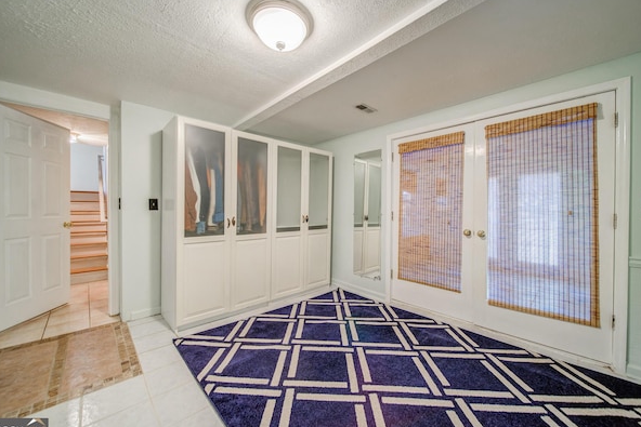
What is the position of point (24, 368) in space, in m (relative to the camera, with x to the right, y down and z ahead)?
(-2.20, 1.15, 1.88)

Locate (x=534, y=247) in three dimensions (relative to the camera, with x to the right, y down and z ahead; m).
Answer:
(1.88, 0.29, 2.09)

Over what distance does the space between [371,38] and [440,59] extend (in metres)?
0.57

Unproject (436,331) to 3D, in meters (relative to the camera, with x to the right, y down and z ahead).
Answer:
(1.15, 1.16, 2.38)

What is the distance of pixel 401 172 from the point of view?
3.03m

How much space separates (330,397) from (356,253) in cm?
213

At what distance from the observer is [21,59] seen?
1882 millimetres

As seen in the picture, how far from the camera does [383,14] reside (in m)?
1.38

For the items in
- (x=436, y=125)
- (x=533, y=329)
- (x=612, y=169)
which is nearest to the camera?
(x=612, y=169)

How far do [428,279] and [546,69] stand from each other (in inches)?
85.7

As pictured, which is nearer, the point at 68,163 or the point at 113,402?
the point at 113,402

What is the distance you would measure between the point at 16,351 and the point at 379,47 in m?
3.70

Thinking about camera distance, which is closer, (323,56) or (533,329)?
(323,56)

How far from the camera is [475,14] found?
4.35ft

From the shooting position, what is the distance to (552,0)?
123cm

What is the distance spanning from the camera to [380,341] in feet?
7.25

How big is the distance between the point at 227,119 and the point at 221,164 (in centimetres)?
87

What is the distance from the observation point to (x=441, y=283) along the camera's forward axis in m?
2.67

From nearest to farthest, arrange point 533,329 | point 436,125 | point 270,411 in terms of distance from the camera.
point 270,411 < point 533,329 < point 436,125

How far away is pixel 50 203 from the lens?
2.90 m

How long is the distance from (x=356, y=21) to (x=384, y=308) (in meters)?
2.80

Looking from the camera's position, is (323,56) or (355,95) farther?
(355,95)

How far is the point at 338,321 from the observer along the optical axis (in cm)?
260
